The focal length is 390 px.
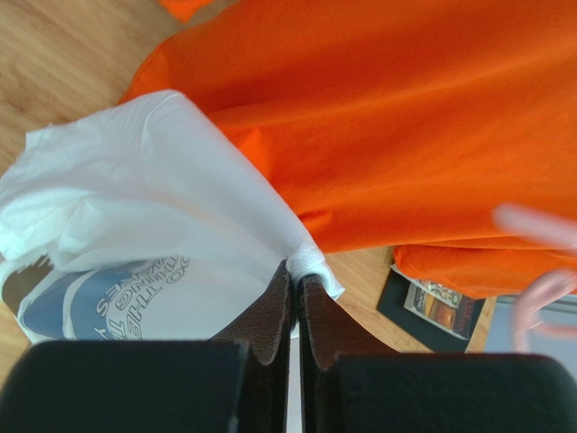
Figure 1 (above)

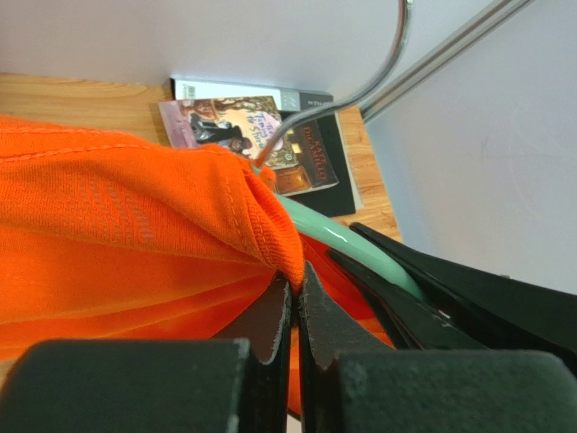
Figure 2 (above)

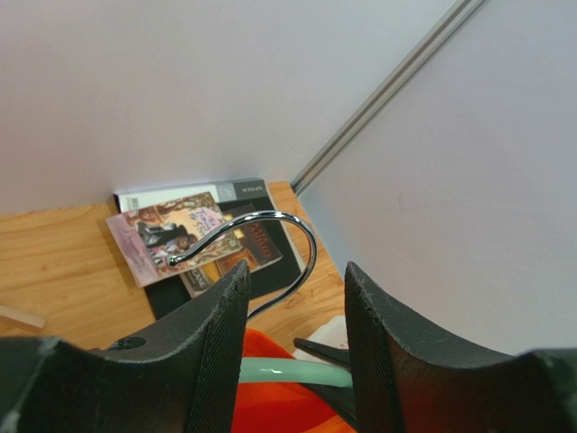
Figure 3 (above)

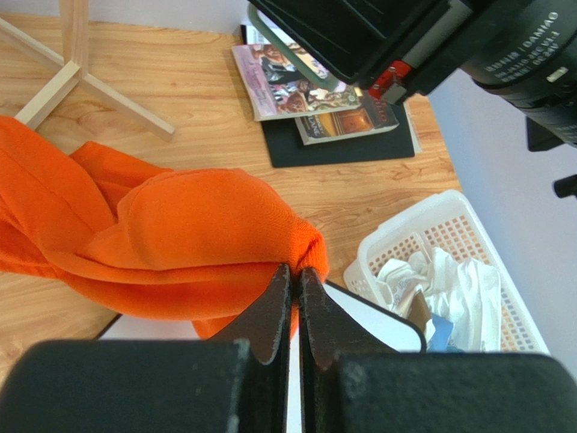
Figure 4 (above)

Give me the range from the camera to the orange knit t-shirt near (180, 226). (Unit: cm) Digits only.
17.0
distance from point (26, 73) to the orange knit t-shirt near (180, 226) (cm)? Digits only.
45.7
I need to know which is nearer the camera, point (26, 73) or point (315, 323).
point (315, 323)
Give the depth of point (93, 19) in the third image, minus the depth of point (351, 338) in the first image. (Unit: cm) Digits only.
31.0
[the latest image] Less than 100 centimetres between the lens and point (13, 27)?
yes
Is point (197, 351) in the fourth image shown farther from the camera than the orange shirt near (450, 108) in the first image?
no
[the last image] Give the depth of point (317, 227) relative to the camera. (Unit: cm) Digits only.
61.6
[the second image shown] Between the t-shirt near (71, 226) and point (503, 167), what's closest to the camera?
t-shirt near (71, 226)
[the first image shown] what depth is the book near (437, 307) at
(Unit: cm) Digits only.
74.7
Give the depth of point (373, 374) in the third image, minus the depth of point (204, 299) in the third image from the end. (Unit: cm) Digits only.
-7.9
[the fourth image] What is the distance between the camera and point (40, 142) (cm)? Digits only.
41.8
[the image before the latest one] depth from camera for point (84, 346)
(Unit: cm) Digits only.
53.8
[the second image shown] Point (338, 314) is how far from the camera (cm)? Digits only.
9.4
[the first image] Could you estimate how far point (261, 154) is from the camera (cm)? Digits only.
43.2
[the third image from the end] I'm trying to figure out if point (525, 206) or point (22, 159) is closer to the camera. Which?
point (22, 159)
